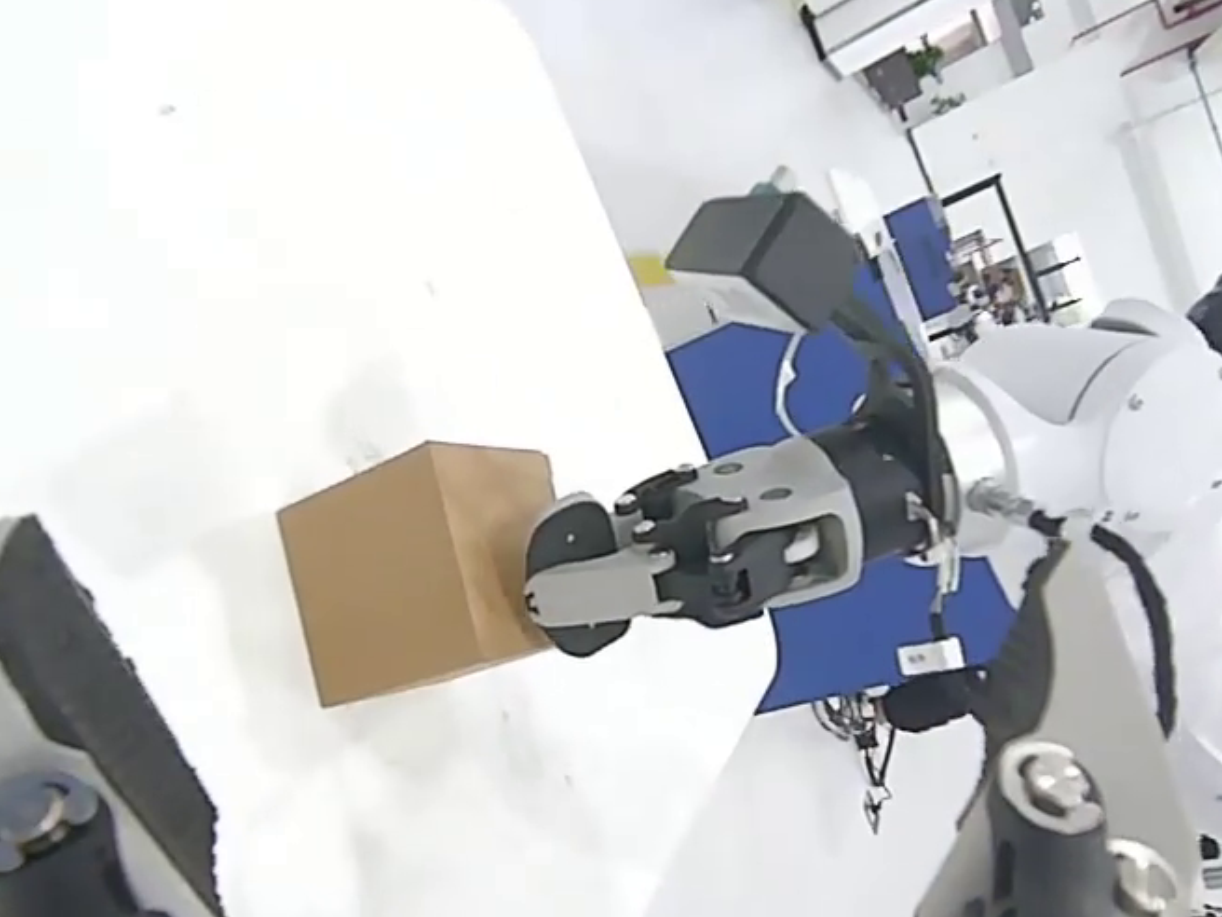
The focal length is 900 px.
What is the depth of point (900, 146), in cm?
660.0
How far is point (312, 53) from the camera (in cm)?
47.3
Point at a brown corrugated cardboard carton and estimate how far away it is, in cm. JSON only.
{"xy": [408, 571], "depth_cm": 32.5}
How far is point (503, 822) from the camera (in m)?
0.415
